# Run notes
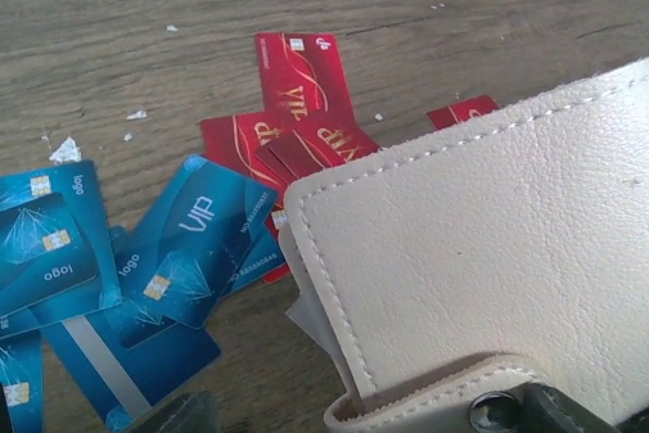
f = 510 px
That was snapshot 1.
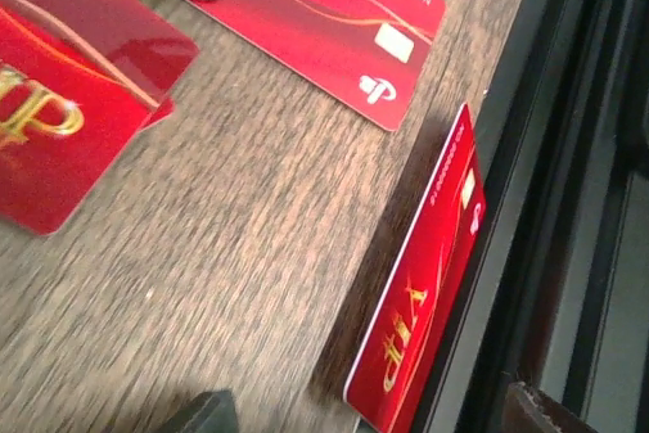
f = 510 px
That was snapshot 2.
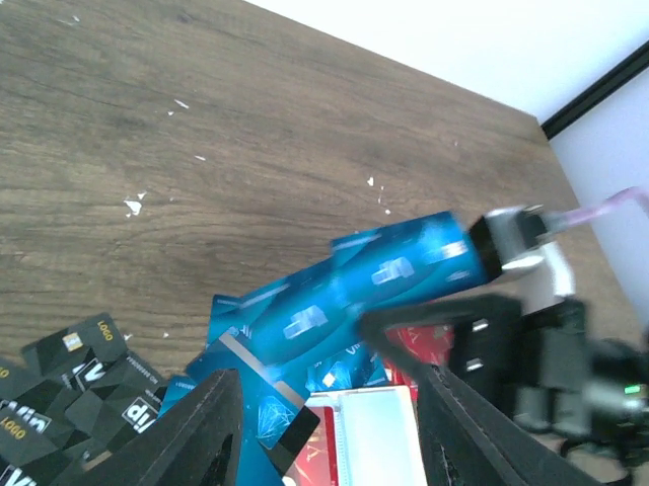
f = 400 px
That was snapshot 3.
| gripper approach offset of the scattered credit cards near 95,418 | 11.2 centimeters. |
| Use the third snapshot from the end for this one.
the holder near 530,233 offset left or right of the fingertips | Right: 2.7 centimeters. |
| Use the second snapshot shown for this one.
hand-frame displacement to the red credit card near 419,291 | Right: 1.3 centimeters, up: 0.5 centimeters and forward: 3.9 centimeters. |
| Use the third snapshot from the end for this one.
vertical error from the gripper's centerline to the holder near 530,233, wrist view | Up: 3.6 centimeters. |
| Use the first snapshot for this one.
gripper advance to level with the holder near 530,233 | 0.7 centimeters. |
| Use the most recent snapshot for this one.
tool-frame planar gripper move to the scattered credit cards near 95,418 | Left: 15.2 centimeters and down: 13.7 centimeters. |
